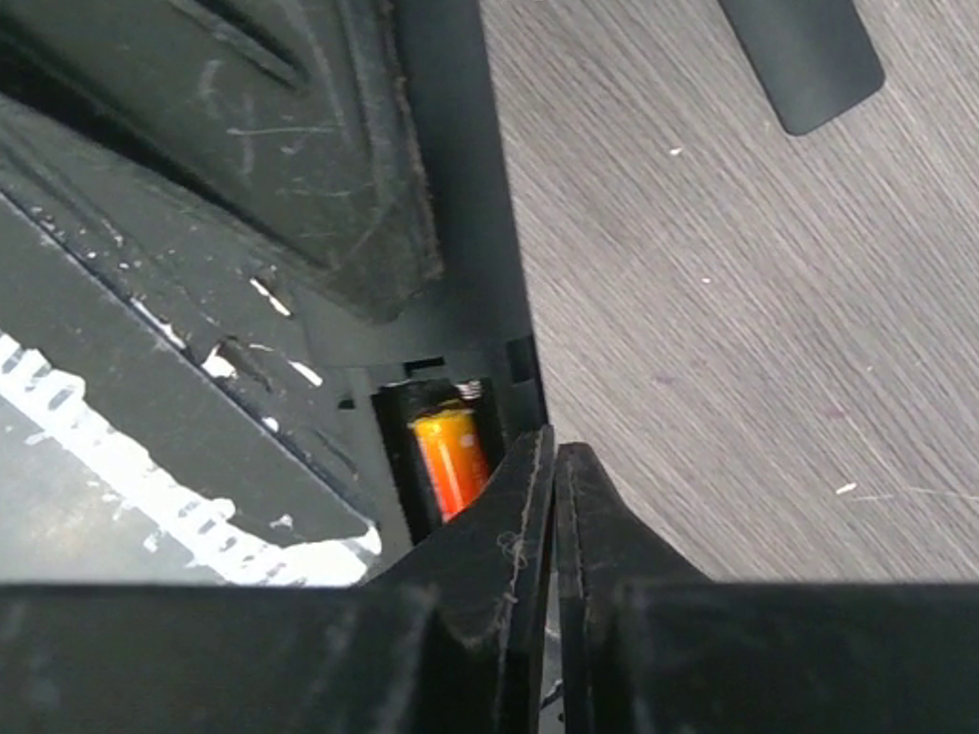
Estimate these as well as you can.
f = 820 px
[request] Depth reading at the battery at (443, 431) in m? Round it. Number only.
[reply] 0.15
[request] Depth reading at the small dark cover at (790, 4) in m? Round it. Number only.
[reply] 0.27
[request] Within 0.03 m, is the end effector aimed at the battery at (443, 431)?
[reply] yes
[request] I need to line up with the small dark cover at (790, 4). How far sideways in m? Round it. Number only. Use signs: + is right.
[reply] +0.08
